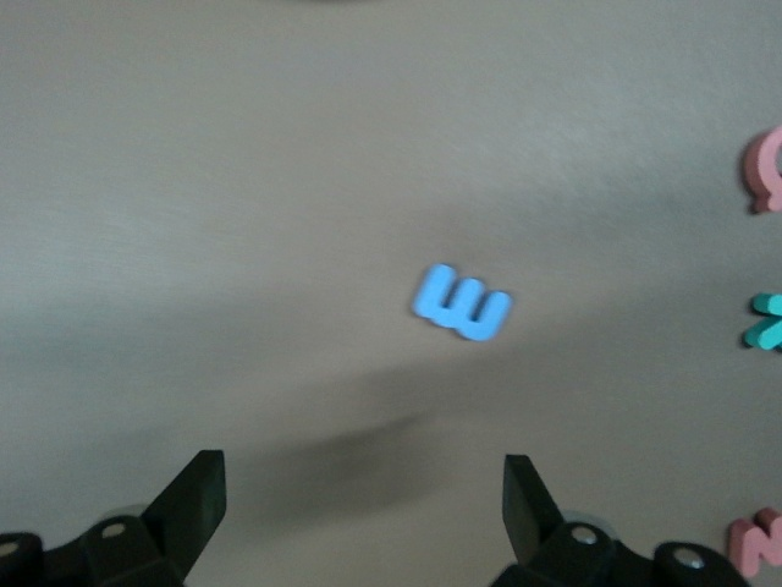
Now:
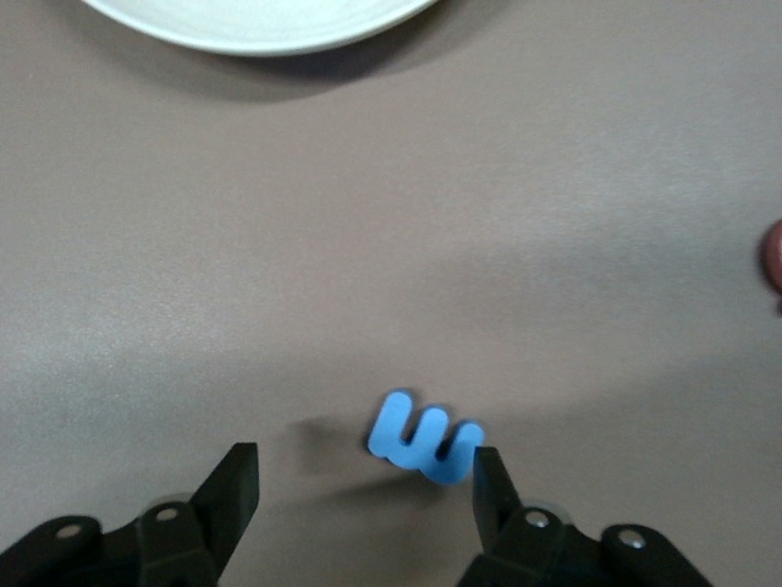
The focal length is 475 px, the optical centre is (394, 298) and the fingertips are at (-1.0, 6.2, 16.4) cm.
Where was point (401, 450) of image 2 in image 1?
[439, 311]
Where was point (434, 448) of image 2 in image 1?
[469, 311]
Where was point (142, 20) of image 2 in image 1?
out of view
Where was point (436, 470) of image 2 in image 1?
[471, 328]
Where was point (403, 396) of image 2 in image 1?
[443, 267]
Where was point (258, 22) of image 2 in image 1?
out of view
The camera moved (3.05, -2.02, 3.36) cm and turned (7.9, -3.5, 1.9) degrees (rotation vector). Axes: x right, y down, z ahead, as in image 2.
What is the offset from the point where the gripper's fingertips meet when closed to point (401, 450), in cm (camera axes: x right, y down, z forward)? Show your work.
Match in image 1: (439, 311)
Lens distortion: small
Without the rotation = (439, 311) rotated by (-7.9, 3.5, -1.9) degrees = (471, 376)
Parallax in y = 376 - 450 = -74 px
Pixels from centre = 376 - 298 = 78 px
Depth = (focal length × move down - pixels from centre × move ahead) / parallax = (475 × (-2.02) - 78 × 3.36) / (-74) = (-959.5 - 262.08) / (-74) = -1221.58 / (-74) = 16.5 cm
Right of the camera = (x - centre x) × depth / focal length = (401 - 394) × 16.5 / 475 = 0.2 cm
Down from the camera = (y - centre y) × depth / focal length = (450 - 298) × 16.5 / 475 = 5.3 cm
Offset = (right, down, depth) - fingertips = (0.2, 5.3, 16.5) - (-1.0, 6.2, 16.4) = (1.2, -0.9, 0.1) cm
Is that point where the fingertips would close? yes
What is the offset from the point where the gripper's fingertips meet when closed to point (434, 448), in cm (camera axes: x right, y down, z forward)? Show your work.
Match in image 1: (469, 311)
Lens distortion: small
Without the rotation = (469, 311) rotated by (-7.9, 3.5, -1.9) degrees = (502, 375)
Parallax in y = 375 - 448 = -73 px
Pixels from centre = 375 - 298 = 77 px
Depth = (focal length × move down - pixels from centre × move ahead) / parallax = (475 × (-2.02) - 77 × 3.36) / (-73) = (-959.5 - 258.72) / (-73) = -1218.22 / (-73) = 16.7 cm
Right of the camera = (x - centre x) × depth / focal length = (434 - 394) × 16.7 / 475 = 1.4 cm
Down from the camera = (y - centre y) × depth / focal length = (448 - 298) × 16.7 / 475 = 5.3 cm
Offset = (right, down, depth) - fingertips = (1.4, 5.3, 16.7) - (-1.0, 6.2, 16.4) = (2.4, -0.9, 0.3) cm
Is that point where the fingertips would close? maybe
